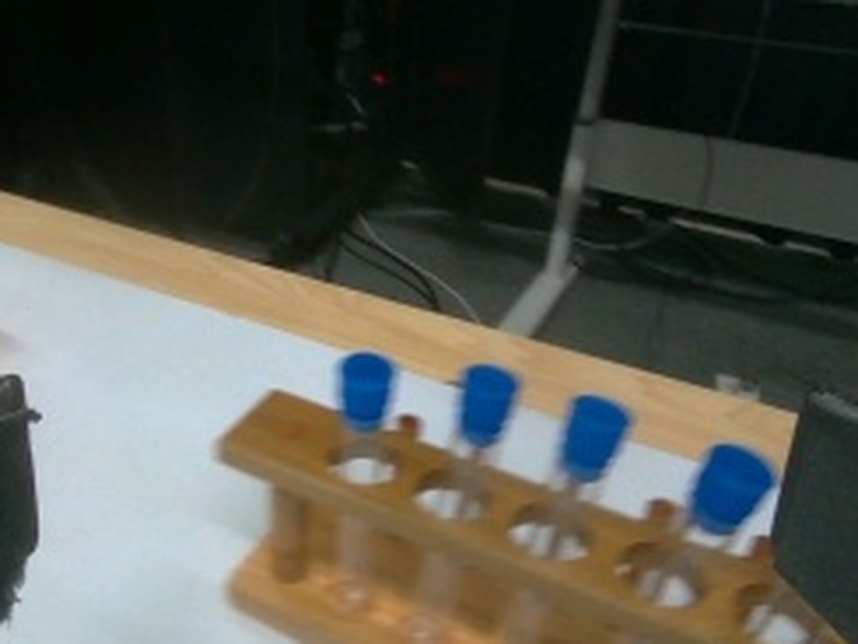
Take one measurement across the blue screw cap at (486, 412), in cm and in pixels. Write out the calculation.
True size ≈ 2.2 cm
Edge pixels: (483, 447), (491, 367)
Apparent size = √((491 − 483)² + (447 − 367)²) = 80 px
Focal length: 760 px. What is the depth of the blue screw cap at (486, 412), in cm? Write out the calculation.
Distance = focal length × true size ÷ apparent size = 760 × 2.2 ÷ 80 = 20.9 cm
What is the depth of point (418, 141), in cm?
208.4
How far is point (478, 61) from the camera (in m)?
1.628
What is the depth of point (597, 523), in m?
0.220
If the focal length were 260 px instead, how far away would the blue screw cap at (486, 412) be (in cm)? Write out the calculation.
Distance = focal length × true size ÷ apparent size = 260 × 2.2 ÷ 80 = 7.2 cm
